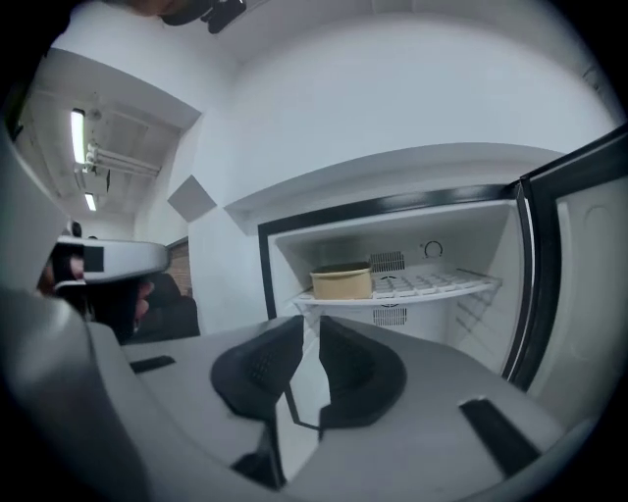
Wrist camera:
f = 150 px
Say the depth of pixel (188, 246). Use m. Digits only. 0.818
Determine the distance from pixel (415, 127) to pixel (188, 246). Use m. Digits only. 1.336
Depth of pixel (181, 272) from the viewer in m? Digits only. 1.274
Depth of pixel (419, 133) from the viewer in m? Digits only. 0.363
